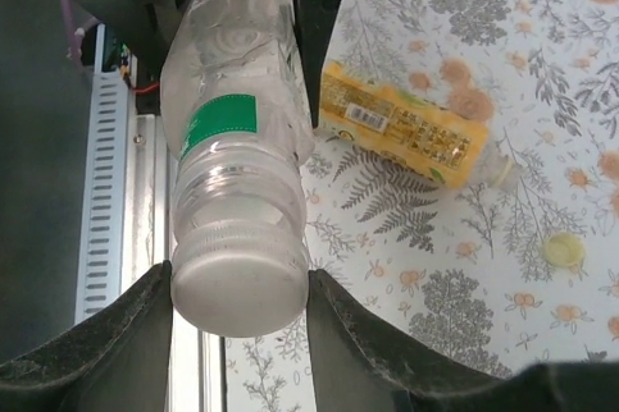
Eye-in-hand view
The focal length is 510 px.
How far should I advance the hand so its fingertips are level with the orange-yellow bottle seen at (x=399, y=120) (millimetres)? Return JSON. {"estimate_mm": 262}
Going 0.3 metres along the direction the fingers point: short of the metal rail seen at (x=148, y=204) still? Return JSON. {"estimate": false}
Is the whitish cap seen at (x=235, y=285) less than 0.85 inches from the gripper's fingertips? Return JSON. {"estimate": true}
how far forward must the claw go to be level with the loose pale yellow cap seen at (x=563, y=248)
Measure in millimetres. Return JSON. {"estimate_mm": 183}
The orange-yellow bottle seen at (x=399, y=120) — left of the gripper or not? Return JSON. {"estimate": false}
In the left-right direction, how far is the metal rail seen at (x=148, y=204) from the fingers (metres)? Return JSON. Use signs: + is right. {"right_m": -0.095}
